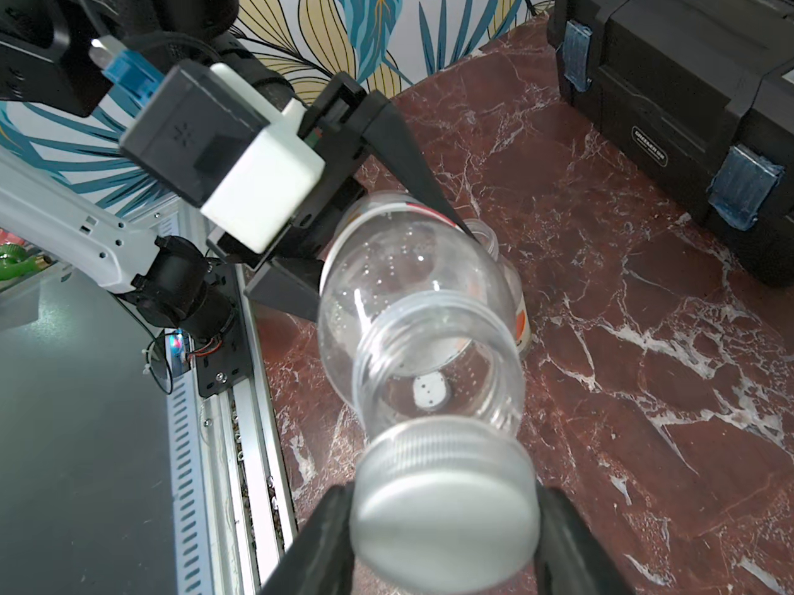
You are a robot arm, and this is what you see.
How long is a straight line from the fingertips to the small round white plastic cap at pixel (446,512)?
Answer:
11 millimeters
